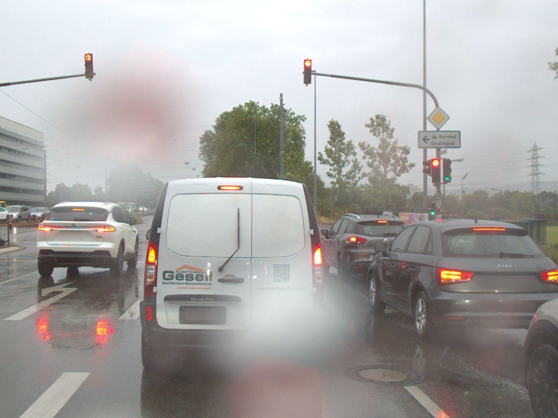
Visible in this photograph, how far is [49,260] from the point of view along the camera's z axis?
545 inches

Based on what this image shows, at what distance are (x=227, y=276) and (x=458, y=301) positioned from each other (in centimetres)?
298

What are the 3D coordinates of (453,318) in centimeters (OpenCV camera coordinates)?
(195, 116, 731)

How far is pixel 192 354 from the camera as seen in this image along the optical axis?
560 cm

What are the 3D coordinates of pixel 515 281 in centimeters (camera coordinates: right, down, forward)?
(266, 78, 742)

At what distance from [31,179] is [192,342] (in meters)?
9.51

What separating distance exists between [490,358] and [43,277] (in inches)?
390

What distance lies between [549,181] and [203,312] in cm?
1967

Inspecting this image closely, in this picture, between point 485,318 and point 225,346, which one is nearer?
point 225,346

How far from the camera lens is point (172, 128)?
18.8ft

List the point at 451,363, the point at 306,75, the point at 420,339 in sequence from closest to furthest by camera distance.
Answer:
1. the point at 451,363
2. the point at 420,339
3. the point at 306,75

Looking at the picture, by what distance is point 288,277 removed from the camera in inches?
228

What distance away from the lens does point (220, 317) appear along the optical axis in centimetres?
568

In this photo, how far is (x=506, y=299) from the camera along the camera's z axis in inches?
290

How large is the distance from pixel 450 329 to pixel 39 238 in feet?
32.0

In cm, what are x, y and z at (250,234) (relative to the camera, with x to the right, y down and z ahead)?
(-25, 22, 574)

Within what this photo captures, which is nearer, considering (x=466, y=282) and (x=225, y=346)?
(x=225, y=346)

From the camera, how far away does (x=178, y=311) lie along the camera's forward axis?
568cm

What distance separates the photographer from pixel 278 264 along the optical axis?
578 centimetres

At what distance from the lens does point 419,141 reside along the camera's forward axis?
2335 centimetres

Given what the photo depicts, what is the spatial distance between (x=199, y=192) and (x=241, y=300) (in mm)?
987

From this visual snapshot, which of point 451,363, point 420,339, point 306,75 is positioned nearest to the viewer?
point 451,363

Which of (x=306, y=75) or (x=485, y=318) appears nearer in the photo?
(x=485, y=318)
